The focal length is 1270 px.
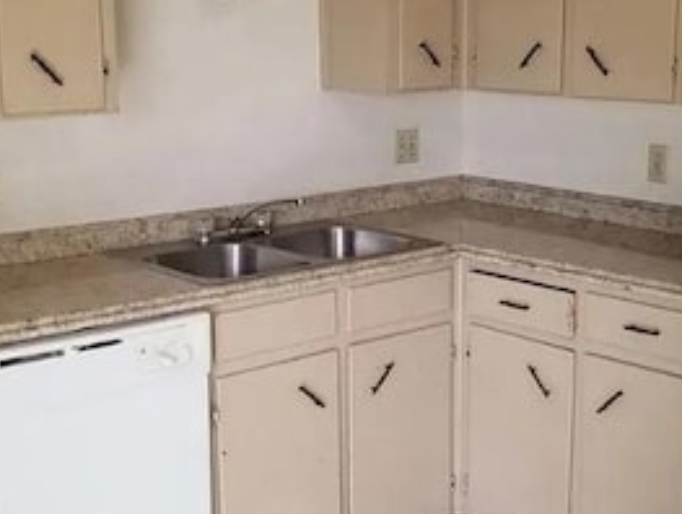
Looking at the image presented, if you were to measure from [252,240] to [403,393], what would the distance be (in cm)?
64

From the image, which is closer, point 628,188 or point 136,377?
point 136,377

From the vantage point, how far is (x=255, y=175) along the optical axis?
389cm

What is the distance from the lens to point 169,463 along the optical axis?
312 cm

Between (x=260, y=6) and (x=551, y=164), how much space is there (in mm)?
1055

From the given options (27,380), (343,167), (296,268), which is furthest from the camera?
(343,167)

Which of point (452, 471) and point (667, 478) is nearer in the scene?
point (667, 478)

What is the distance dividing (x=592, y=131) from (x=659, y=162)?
0.92ft

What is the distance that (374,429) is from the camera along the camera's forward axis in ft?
11.6

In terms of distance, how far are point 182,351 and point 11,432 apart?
0.46 m

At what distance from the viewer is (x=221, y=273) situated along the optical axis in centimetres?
372

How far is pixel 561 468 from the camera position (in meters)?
3.46

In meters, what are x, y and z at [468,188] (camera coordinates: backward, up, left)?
(-4.38, 0.24, -0.44)

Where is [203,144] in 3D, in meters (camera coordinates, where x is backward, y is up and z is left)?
(-3.75, 0.33, 0.40)

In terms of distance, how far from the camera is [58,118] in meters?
3.40

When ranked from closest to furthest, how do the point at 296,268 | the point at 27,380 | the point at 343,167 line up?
the point at 27,380 < the point at 296,268 < the point at 343,167

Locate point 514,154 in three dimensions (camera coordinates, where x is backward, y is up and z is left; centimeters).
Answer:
(-422, 34, -58)

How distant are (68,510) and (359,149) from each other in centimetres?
165

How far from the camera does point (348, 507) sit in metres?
3.51

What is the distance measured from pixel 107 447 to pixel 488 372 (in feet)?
3.82

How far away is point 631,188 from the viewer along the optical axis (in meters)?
3.84

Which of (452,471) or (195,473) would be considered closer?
(195,473)

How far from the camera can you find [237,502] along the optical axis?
3.27m
